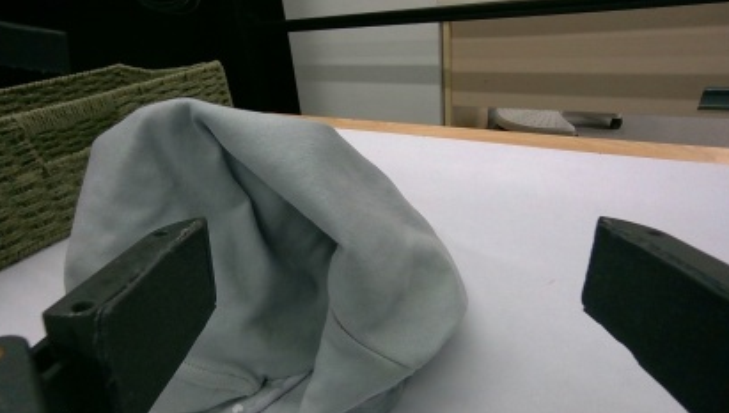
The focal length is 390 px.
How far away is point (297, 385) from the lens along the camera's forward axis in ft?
0.680

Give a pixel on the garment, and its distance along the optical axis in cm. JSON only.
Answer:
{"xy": [254, 224], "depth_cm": 19.2}

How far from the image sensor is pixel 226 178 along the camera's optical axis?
0.184 m

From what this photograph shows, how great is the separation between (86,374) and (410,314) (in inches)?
5.52

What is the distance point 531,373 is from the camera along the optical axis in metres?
0.197

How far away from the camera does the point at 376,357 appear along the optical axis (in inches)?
6.59

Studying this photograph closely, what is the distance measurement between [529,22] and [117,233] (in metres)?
1.434

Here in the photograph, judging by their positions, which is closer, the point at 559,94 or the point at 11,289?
the point at 11,289

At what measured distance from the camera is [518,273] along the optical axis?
0.857 ft

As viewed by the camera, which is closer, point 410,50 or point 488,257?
point 488,257

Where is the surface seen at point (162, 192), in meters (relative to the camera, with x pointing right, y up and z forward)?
(-0.096, 0.007, 0.181)

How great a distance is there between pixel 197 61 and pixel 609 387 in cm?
172.7

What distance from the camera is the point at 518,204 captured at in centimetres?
33.7

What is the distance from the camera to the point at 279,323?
20.7 centimetres

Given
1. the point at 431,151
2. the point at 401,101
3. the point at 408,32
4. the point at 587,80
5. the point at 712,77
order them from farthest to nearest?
1. the point at 401,101
2. the point at 408,32
3. the point at 587,80
4. the point at 712,77
5. the point at 431,151

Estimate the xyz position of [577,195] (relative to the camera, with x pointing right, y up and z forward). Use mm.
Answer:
(186, 9, 337)

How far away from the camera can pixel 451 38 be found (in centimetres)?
143.4

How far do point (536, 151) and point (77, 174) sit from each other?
1.570 ft
